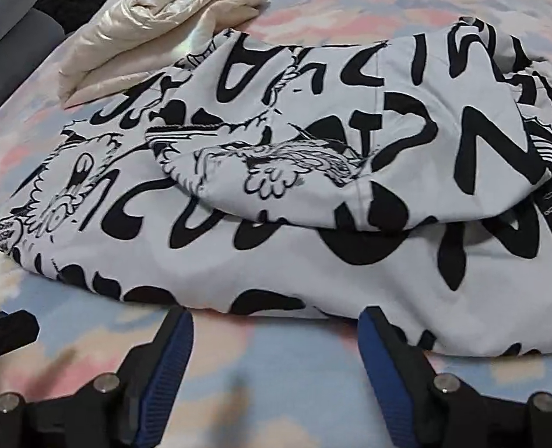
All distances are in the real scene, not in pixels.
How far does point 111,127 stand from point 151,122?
0.252 feet

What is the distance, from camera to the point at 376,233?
0.158m

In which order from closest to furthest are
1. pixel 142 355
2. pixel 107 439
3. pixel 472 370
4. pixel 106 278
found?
pixel 107 439
pixel 142 355
pixel 472 370
pixel 106 278

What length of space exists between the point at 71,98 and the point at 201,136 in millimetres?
371

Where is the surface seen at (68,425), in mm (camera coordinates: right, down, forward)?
(-43, 42, 57)

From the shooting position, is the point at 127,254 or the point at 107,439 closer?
the point at 107,439

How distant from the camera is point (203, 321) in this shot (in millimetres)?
186

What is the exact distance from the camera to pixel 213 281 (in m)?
0.180

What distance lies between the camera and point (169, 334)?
0.317ft

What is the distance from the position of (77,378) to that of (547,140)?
12.39 inches

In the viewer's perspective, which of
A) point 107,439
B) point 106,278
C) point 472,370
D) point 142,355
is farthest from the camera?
point 106,278

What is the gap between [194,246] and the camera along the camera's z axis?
0.627 feet

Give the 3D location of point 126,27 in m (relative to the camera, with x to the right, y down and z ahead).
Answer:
(-0.190, -0.251, 0.380)

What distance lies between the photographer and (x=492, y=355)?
0.429ft

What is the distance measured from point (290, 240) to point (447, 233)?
2.99 inches

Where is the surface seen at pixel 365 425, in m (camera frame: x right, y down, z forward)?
(0.038, 0.086, 0.133)

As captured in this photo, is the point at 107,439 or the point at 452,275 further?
the point at 452,275

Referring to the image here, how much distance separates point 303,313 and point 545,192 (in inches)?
6.31

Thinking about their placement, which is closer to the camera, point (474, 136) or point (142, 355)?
point (142, 355)

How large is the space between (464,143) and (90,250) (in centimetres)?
24.1

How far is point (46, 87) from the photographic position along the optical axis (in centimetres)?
61.6

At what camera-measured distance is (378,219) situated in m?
0.150

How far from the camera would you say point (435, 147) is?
6.78 inches
